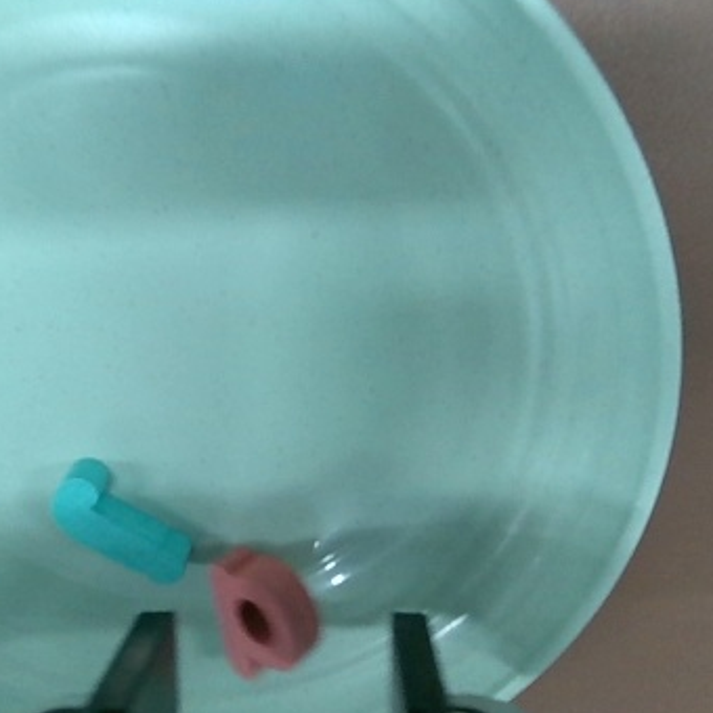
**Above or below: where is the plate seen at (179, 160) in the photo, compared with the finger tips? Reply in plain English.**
In the photo, the plate seen at (179, 160) is above the finger tips.

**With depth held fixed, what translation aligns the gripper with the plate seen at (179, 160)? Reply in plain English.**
Adjust 1.8 cm to the left and 9.8 cm up.

